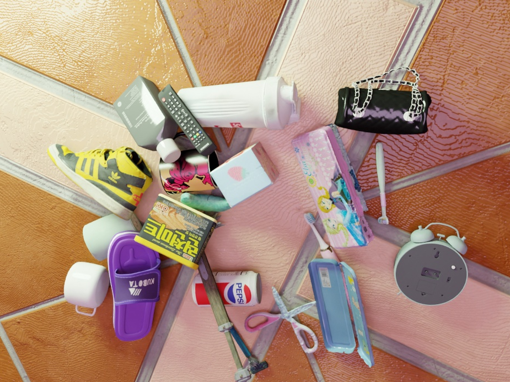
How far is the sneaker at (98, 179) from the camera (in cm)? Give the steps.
Edges: (50, 145), (137, 205)
Actual span across the line of sight ≈ 21.3 cm
Span in the image = √((137 - 50)² + (205 - 145)²) = 106 px
Focal length ≈ 510 px
Distance = focal length · actual span / span in the image = 510 · 21.3 / 106 = 102.5 cm
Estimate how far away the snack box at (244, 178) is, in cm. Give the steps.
Edges: (219, 190), (271, 159)
Actual span across the line of sight ≈ 11.2 cm
Span in the image = √((271 - 219)² + (190 - 159)²) = 61 px
Distance = focal length · actual span / span in the image = 510 · 11.2 / 61 = 93.6 cm
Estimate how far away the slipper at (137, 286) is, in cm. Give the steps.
Edges: (134, 231), (134, 340)
Actual span across the line of sight ≈ 22.4 cm
Span in the image = 340 - 231 = 109 px
Distance = focal length · actual span / span in the image = 510 · 22.4 / 109 = 104.8 cm
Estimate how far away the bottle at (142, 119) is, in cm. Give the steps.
Edges: (128, 86), (175, 161)
Actual span across the line of sight ≈ 16.7 cm
Span in the image = √((175 - 128)² + (161 - 86)²) = 89 px
Distance = focal length · actual span / span in the image = 510 · 16.7 / 89 = 95.7 cm
